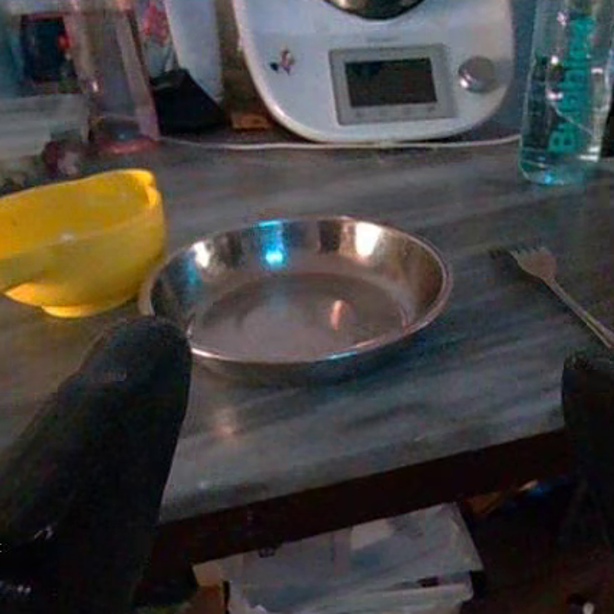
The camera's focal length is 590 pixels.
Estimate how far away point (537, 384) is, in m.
0.266
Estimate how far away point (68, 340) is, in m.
0.312
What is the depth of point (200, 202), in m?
0.493
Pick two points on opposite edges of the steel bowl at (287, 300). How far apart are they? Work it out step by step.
Actual size ≈ 15.0 cm
Endpoints: (140, 306), (449, 294)
Apparent size = √((449 − 140)² + (306 − 294)²) = 309 px
